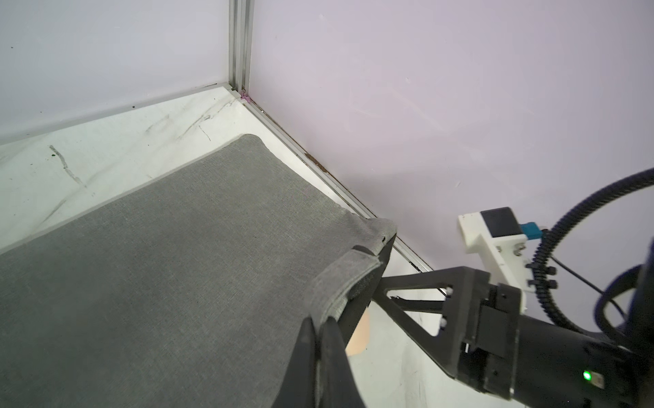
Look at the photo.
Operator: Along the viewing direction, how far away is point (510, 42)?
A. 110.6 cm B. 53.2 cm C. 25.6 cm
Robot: C
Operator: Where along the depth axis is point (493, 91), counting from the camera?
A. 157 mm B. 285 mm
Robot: B
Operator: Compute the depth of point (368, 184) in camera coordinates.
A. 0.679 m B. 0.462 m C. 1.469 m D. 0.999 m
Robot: B
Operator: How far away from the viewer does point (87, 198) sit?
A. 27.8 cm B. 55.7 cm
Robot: A
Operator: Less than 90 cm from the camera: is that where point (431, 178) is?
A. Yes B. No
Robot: A
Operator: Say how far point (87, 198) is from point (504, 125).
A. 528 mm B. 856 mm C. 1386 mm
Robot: A
